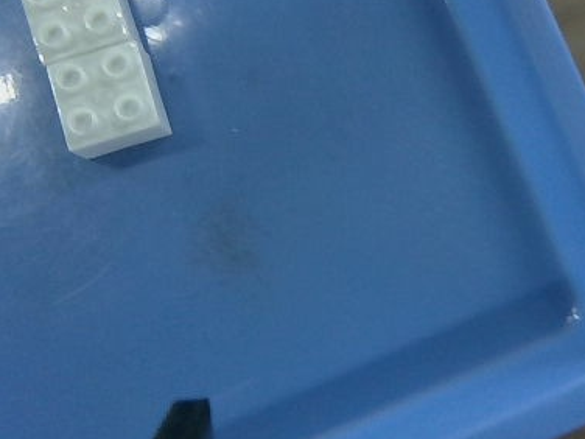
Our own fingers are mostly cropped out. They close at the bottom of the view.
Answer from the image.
Input: I need to know whether the white block at pixel x=108, y=97 is less than 9 cm from the hand's fingertips.
Output: nope
